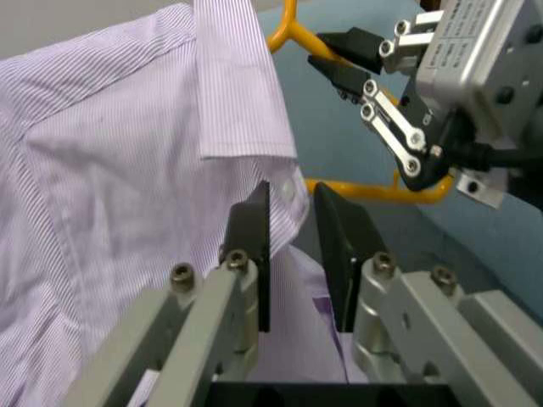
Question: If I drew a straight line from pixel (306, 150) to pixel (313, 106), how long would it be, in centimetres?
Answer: That's roughly 8.6 centimetres.

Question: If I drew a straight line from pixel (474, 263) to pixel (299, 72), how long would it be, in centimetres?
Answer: That's roughly 45.4 centimetres.

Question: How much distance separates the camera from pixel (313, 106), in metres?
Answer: Its depth is about 0.668 metres.

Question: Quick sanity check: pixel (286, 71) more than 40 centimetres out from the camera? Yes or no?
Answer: Yes

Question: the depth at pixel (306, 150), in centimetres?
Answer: It's about 71.0 centimetres away.

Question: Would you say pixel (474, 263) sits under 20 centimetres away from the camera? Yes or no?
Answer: No

